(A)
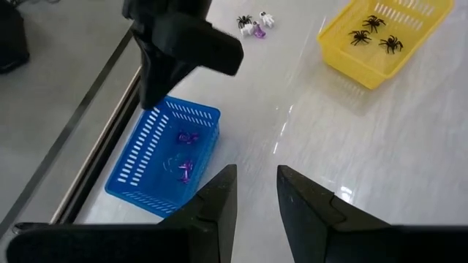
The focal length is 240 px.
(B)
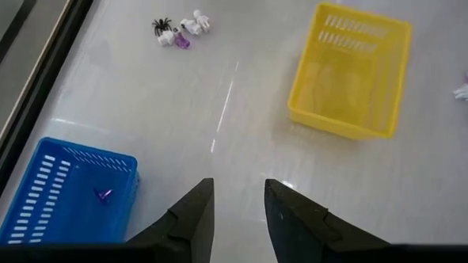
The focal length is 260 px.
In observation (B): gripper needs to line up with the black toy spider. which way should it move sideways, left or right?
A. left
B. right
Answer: A.
